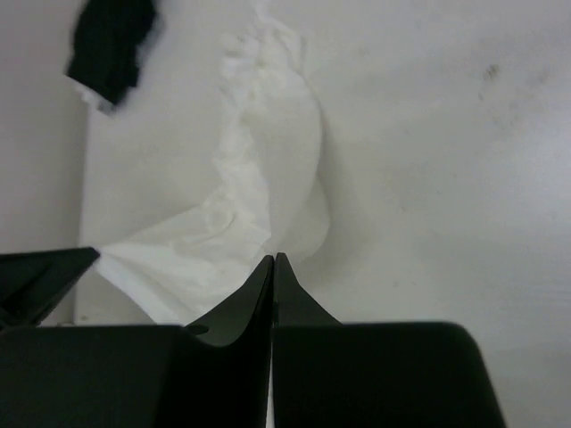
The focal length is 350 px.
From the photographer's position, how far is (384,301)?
27.6 cm

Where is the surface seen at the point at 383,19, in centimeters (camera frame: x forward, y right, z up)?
(29.4, 8.1, 16.7)

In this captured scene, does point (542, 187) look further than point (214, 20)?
No

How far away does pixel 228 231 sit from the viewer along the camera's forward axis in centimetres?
35.3

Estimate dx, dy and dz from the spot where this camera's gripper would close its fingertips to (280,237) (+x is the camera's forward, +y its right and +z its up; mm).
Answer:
(178, -1, 0)

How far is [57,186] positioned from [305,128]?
2.086 feet

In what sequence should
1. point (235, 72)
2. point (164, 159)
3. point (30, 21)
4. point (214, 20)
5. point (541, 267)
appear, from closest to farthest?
point (541, 267) → point (235, 72) → point (214, 20) → point (164, 159) → point (30, 21)

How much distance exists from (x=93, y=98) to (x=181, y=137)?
26.6 centimetres

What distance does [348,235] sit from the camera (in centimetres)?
29.9

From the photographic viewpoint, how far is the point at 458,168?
249mm

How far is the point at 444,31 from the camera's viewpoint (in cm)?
26.1

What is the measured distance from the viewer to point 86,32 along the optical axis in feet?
1.841

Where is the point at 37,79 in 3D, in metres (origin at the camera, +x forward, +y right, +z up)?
(0.710, -0.510, 0.281)

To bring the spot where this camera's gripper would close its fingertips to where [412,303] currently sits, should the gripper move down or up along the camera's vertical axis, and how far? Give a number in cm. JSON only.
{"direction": "down", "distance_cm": 4.5}

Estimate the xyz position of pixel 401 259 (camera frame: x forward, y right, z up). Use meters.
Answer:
(0.270, 0.088, -0.033)

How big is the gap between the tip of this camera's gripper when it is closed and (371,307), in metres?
0.161

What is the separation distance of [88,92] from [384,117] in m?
0.546

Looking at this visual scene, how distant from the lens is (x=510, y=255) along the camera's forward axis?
22.5 centimetres

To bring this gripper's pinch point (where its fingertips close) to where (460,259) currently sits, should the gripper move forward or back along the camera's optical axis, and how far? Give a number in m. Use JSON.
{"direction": "forward", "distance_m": 0.094}

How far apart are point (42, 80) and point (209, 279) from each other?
0.687 meters

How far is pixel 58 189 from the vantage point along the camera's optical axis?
2.391 feet

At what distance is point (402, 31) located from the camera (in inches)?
11.11

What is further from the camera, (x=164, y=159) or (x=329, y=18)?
(x=164, y=159)

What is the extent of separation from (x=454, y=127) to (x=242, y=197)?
0.208 m

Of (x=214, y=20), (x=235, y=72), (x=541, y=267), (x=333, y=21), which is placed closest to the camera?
(x=541, y=267)

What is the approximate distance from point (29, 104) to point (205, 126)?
504mm
